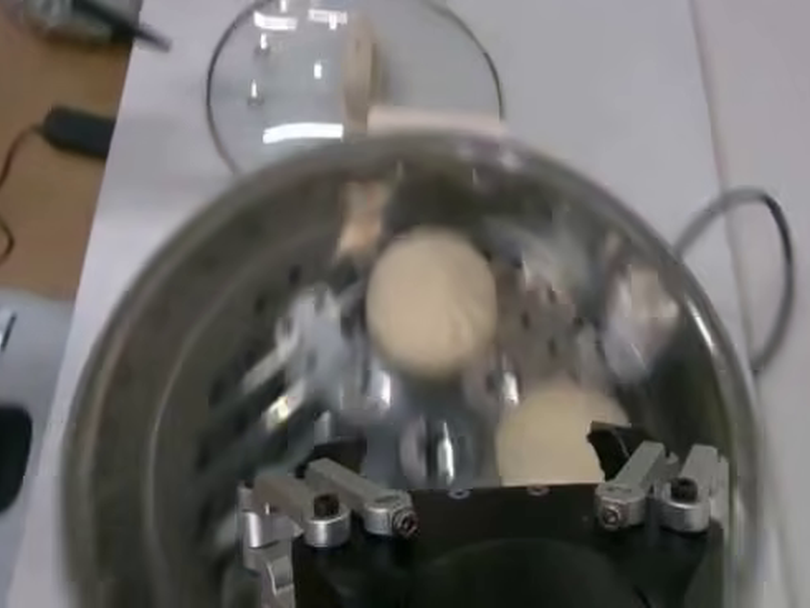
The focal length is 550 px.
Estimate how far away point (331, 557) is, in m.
0.136
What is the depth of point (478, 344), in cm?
28.1
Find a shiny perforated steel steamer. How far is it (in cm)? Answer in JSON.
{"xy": [238, 374], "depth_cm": 28.6}
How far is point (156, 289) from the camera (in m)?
0.227
